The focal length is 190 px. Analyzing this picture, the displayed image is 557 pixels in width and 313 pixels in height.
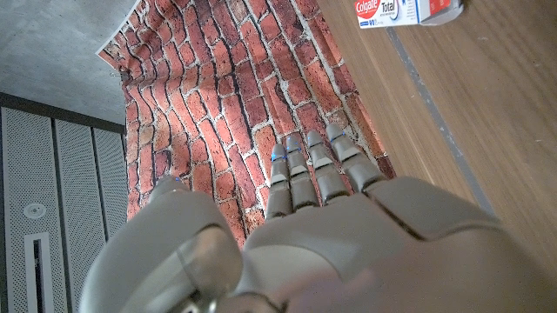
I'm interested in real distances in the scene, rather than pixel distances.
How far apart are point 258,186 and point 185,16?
76.7 centimetres

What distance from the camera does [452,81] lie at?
20.4cm

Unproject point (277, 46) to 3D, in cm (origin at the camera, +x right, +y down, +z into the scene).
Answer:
(1.0, -36.6, 67.0)

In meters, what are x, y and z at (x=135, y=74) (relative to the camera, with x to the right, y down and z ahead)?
(-0.649, -0.375, 0.905)

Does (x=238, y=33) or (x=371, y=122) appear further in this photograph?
(x=238, y=33)

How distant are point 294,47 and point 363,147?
0.382 metres

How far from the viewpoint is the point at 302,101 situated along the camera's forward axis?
562mm

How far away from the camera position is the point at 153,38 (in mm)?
872

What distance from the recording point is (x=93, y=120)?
1.362 m

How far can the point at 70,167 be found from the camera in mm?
1149

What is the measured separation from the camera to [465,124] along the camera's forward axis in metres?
0.209

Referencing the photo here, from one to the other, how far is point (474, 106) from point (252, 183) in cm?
49.1

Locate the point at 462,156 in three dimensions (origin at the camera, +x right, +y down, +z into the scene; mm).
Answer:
(224, -6, 231)

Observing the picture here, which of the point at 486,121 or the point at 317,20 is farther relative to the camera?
the point at 317,20

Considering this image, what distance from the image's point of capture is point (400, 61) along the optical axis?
11.10 inches

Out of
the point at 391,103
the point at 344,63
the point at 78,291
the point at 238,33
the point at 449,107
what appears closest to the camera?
the point at 449,107

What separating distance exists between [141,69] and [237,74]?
0.555m

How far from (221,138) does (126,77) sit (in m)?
0.645

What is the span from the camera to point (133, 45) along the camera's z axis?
0.889m

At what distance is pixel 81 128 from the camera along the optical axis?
4.196 ft

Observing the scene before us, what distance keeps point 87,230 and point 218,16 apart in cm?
127.7

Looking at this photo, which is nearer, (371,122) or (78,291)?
(371,122)

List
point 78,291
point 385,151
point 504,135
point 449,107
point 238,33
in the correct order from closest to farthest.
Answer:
1. point 504,135
2. point 449,107
3. point 385,151
4. point 238,33
5. point 78,291
